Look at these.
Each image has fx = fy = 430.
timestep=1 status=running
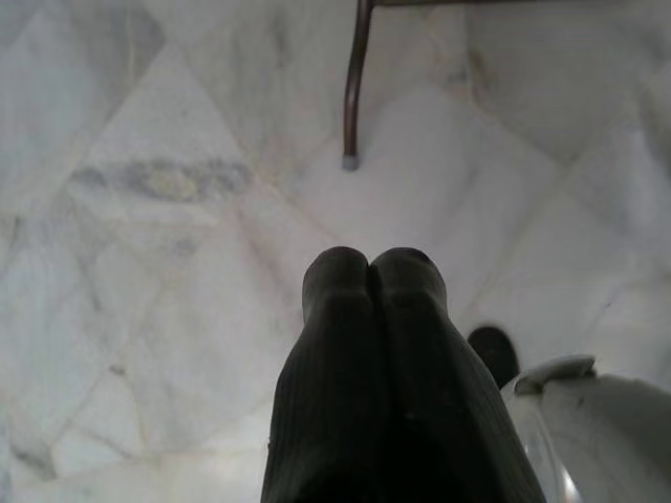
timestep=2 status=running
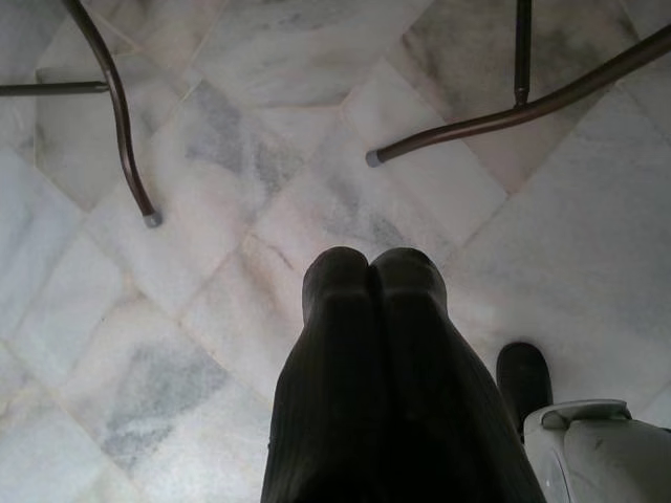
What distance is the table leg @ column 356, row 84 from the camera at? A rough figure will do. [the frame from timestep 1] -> About 58 centimeters.
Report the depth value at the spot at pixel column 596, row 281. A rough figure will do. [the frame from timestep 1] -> 59 centimeters or so.
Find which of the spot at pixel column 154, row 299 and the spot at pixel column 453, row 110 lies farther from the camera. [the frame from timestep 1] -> The spot at pixel column 154, row 299.
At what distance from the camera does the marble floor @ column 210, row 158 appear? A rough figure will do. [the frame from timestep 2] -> Close to 75 centimeters.
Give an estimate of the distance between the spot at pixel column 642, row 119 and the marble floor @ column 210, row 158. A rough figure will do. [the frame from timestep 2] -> roughly 67 centimeters
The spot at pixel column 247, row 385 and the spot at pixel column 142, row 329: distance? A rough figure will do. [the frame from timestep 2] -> Straight line: 21 centimeters.
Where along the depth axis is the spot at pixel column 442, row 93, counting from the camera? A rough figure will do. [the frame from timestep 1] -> The camera is 65 centimeters from the spot at pixel column 442, row 93.
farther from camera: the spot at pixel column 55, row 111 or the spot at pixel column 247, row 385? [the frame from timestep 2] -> The spot at pixel column 55, row 111 is the more distant one.
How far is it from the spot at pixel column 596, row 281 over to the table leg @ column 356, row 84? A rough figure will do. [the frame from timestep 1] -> roughly 42 centimeters
